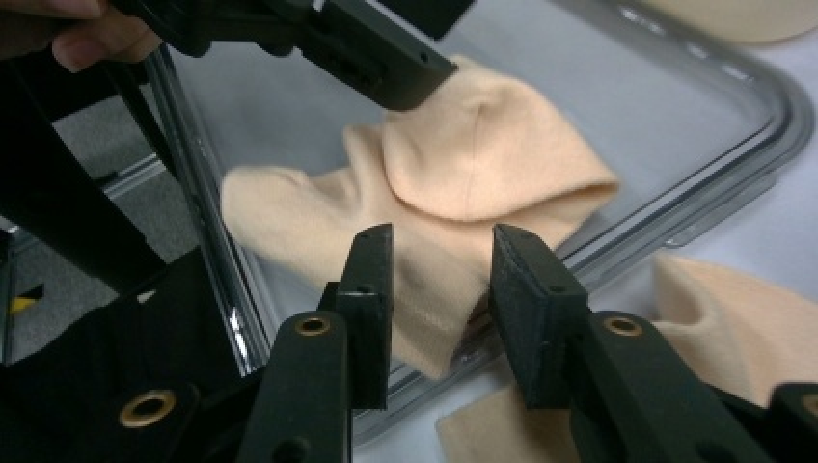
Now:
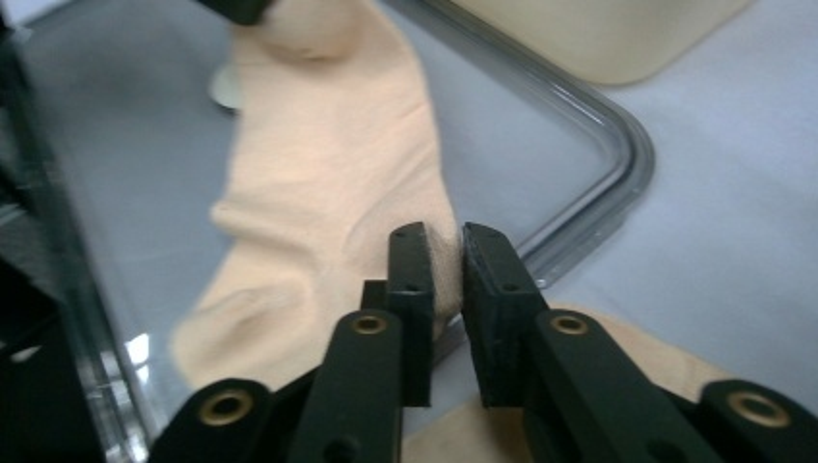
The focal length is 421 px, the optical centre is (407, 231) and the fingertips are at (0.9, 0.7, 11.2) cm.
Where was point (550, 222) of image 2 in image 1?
[676, 187]
